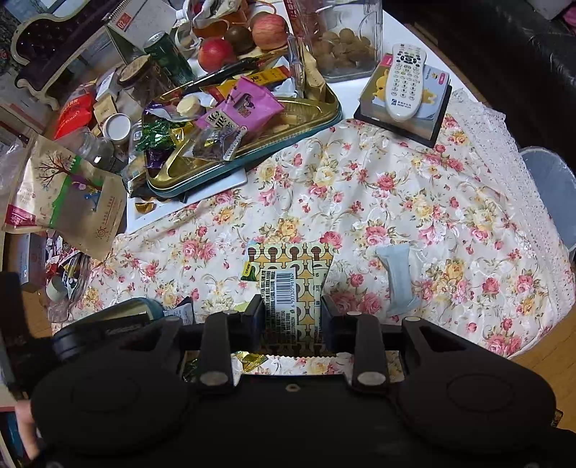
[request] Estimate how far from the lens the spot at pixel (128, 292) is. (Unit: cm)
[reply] 37.1 cm.
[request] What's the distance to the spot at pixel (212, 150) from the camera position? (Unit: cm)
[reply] Roughly 31.1 cm.
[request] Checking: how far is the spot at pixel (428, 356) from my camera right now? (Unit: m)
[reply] Close to 0.062 m.
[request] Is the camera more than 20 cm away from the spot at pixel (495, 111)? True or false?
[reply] true
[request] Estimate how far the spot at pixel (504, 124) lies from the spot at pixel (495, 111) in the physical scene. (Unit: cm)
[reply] Straight line: 2.6 cm.
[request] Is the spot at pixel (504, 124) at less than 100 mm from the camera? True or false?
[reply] false
